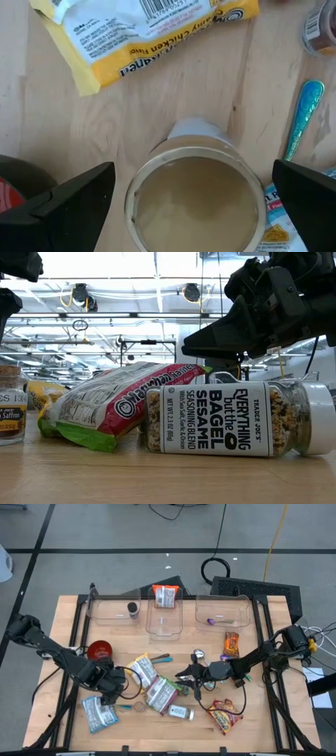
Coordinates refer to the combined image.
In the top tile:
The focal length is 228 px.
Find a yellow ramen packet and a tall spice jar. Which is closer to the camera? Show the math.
Yellow ramen packet: pixel (138, 35), depth ≈ 14.7 cm
Tall spice jar: pixel (192, 192), depth ≈ 8.8 cm
Comparison: 8.8 < 14.7
Answer: tall spice jar
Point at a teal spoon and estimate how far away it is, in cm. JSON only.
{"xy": [301, 114], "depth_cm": 18.4}
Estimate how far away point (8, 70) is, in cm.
20.6
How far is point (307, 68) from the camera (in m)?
0.179
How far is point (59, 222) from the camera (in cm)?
6.4
